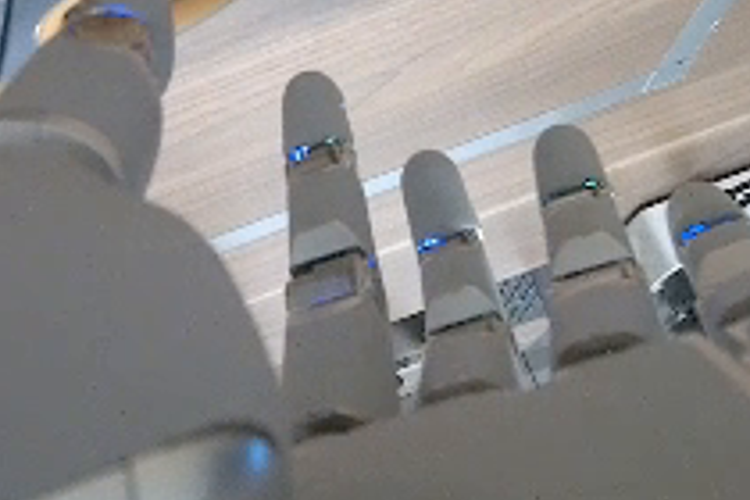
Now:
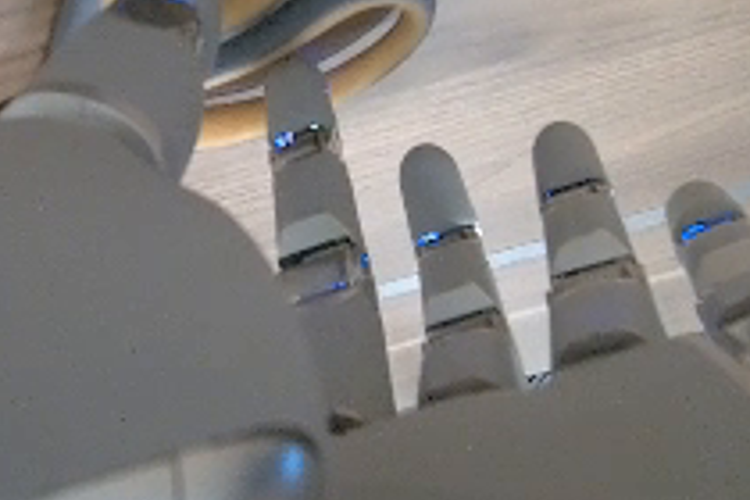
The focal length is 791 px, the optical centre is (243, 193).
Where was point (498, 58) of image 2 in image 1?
out of view
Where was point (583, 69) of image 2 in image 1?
out of view
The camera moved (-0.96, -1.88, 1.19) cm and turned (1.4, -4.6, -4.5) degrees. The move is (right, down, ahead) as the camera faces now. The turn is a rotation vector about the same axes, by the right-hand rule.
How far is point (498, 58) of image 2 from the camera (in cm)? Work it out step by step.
In image 1: out of view, so can't triangulate
Depth ≈ 21.6 cm
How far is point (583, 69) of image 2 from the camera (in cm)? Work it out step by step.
In image 1: out of view, so can't triangulate
Depth ≈ 23.1 cm
